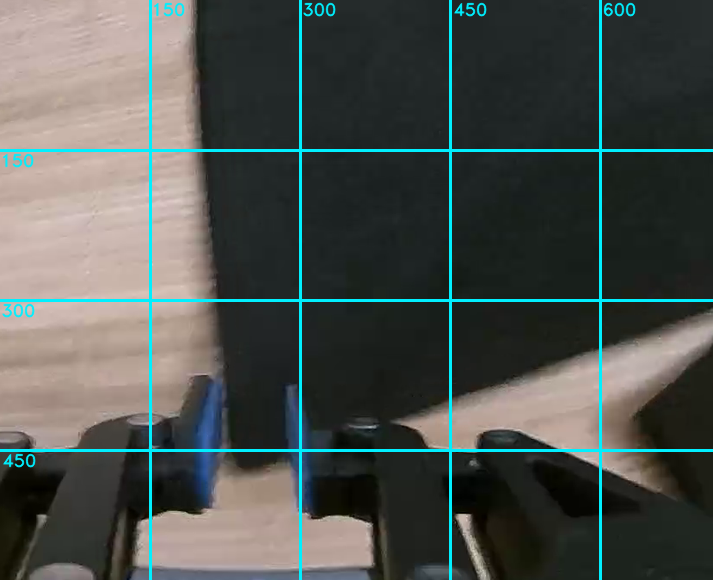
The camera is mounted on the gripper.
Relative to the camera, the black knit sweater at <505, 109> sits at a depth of two hundred forty-seven millimetres.
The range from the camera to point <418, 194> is two hundred thirty-two millimetres.
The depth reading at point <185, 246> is two hundred twenty-two millimetres.
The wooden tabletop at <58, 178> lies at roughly two hundred thirty-four millimetres from the camera.
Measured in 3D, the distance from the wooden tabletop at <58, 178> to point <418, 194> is one hundred forty-three millimetres.
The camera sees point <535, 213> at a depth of two hundred thirty millimetres.
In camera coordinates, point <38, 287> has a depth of two hundred fifteen millimetres.
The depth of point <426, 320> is two hundred fifteen millimetres.
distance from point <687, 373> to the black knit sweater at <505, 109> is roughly one hundred twenty-five millimetres
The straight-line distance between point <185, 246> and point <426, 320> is eighty-eight millimetres.
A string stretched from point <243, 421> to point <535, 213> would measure one hundred twenty-seven millimetres.
